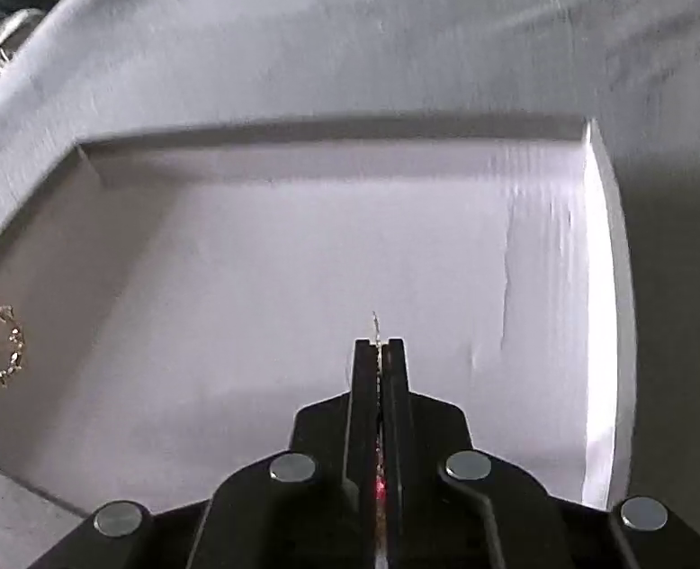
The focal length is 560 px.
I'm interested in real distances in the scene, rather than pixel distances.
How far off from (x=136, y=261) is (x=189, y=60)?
23.3 centimetres

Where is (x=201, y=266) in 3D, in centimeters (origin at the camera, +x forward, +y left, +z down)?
(26.0, 7.1, -0.8)

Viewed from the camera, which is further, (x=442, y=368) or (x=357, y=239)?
(x=357, y=239)

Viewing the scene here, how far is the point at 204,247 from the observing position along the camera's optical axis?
26.7 cm

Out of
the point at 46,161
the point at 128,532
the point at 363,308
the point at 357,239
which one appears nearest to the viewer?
the point at 128,532

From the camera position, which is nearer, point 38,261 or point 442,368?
point 442,368

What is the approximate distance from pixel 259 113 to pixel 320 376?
204 millimetres

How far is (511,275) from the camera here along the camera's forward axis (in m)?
0.21

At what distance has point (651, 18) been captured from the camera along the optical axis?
0.32 meters

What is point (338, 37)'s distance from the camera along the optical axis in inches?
15.22

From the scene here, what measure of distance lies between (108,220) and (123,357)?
0.10m

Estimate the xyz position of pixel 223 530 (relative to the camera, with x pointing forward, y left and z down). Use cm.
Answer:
(6.7, 1.7, 3.3)

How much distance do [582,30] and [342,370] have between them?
284 mm

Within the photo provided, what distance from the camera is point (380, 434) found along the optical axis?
9.4 cm

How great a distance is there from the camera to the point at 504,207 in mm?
233

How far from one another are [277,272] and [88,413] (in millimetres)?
106

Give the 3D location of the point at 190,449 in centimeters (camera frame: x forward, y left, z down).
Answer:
(19.8, 6.0, 6.3)

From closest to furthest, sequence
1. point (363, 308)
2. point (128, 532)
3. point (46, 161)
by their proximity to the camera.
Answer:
1. point (128, 532)
2. point (363, 308)
3. point (46, 161)

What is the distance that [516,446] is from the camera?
0.559 ft

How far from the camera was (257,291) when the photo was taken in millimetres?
240

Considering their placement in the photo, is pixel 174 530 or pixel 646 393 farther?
pixel 646 393

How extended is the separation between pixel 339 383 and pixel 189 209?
5.54 inches

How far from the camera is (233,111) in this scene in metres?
0.35
